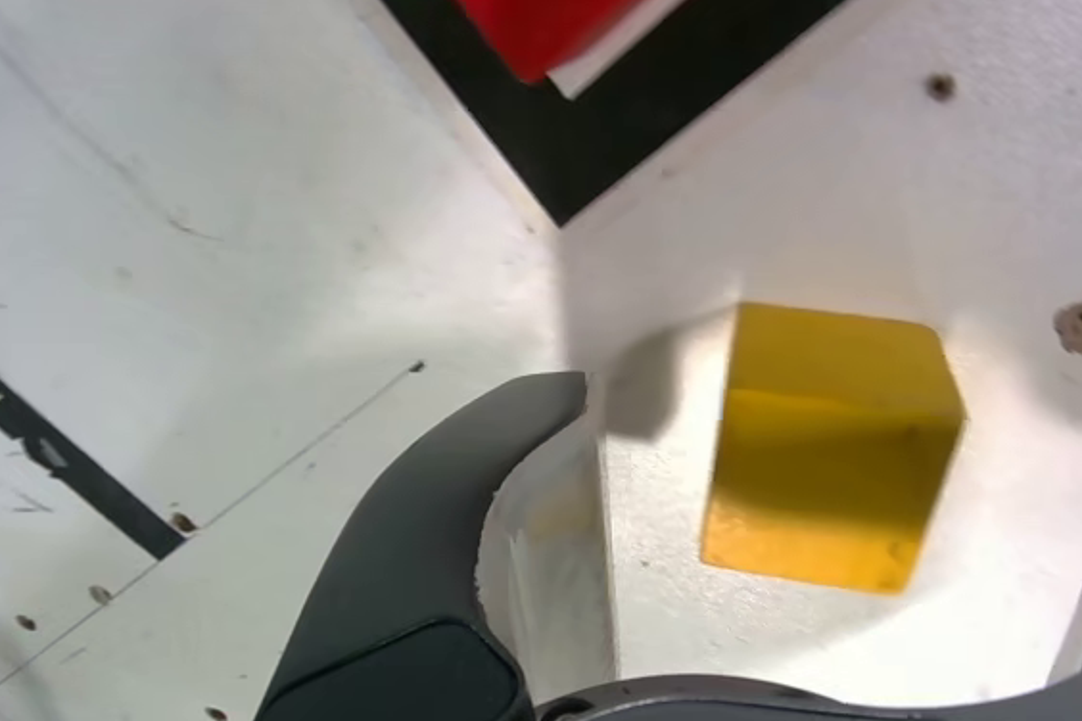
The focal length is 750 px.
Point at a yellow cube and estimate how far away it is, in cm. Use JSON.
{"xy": [825, 445], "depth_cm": 12.8}
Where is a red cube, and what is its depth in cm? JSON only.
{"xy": [557, 23], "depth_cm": 10.0}
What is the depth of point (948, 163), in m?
0.14
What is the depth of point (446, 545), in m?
0.08
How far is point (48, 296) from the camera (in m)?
0.20
